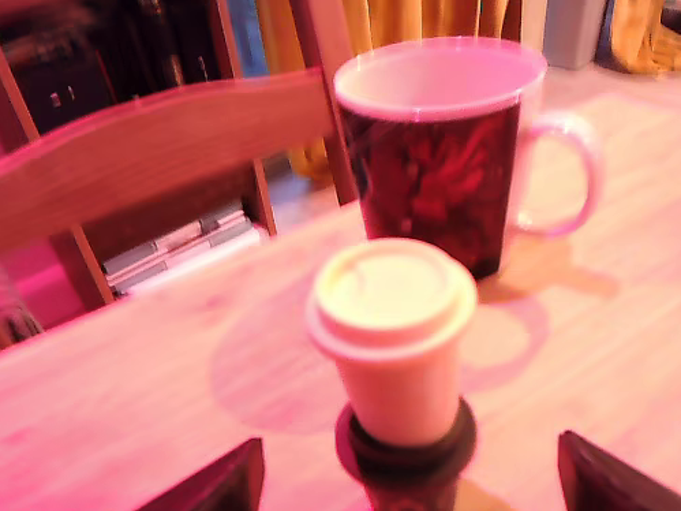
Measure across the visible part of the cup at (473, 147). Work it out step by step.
Actual size ≈ 10.2 cm
Edge pixels: (449, 39), (500, 267)
Size in the image = sqrt((500 - 449)^2 + (267 - 39)^2) = 234 px
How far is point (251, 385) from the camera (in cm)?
22.8
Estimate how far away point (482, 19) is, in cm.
176.6
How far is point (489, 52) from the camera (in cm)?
26.1
